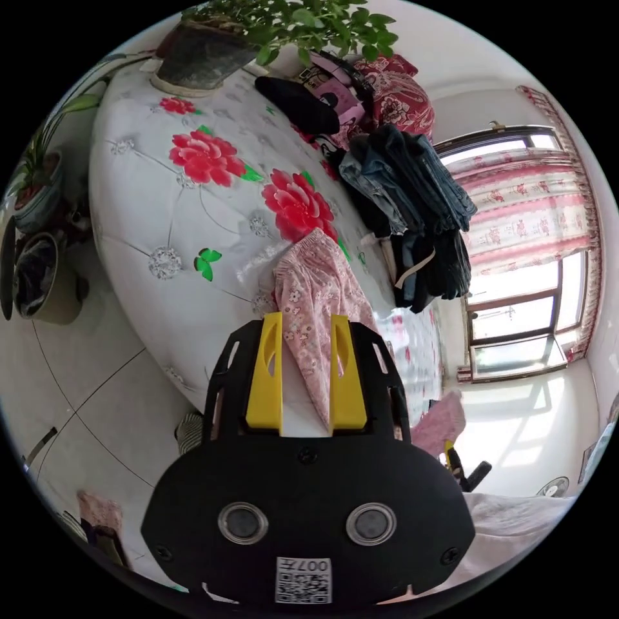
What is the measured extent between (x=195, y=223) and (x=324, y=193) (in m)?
0.375

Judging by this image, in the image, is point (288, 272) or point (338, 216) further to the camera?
point (338, 216)

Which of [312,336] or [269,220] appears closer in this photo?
[312,336]

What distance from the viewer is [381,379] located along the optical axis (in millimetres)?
77

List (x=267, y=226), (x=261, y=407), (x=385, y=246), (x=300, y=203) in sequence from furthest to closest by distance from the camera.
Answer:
(x=385, y=246) → (x=300, y=203) → (x=267, y=226) → (x=261, y=407)

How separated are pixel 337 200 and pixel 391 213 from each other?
19.4cm

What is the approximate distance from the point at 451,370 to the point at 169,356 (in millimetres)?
3309

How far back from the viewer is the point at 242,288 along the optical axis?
22.0 centimetres

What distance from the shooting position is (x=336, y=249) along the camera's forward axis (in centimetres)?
30.3

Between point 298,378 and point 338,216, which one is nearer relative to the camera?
point 298,378

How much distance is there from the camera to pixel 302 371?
0.735 ft

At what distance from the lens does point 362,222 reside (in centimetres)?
59.9

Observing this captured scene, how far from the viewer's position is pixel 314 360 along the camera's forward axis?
229mm

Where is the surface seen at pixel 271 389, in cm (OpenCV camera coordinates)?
(-1.7, 3.1, 7.1)

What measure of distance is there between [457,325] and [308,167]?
8.468 ft

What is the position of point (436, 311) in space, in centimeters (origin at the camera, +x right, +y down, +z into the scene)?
(165.5, -4.4, 208.3)

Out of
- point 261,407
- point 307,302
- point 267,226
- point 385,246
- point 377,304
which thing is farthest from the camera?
point 385,246

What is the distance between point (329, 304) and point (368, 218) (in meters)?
0.470

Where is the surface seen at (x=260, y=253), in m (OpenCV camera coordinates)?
(-0.076, -0.092, 0.254)

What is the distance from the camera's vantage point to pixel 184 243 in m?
0.170

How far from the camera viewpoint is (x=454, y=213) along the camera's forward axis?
44.1cm

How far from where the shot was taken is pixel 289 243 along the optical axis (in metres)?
0.304

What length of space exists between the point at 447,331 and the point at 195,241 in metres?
2.779
